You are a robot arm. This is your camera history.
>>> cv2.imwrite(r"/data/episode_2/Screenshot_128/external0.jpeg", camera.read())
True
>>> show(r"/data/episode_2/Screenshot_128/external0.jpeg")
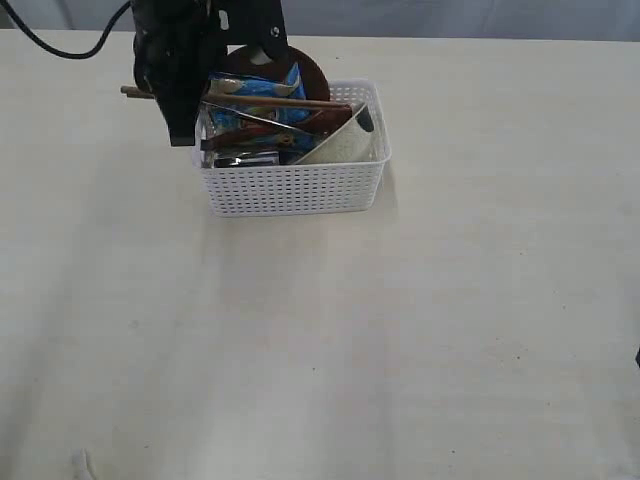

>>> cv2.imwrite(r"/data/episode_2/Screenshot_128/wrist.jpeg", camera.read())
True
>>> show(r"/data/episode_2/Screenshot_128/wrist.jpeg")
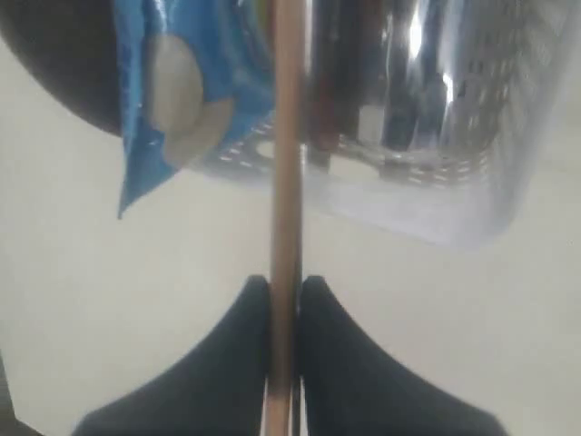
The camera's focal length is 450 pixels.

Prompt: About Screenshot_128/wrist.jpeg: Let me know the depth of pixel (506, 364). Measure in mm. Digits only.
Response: 269

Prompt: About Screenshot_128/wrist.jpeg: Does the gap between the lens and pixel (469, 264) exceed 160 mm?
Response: Yes

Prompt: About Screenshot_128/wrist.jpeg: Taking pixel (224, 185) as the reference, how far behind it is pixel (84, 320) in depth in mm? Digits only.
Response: 143

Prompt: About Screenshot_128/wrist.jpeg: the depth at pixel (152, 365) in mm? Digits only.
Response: 430

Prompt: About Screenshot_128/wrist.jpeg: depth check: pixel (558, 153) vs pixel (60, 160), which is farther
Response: pixel (60, 160)

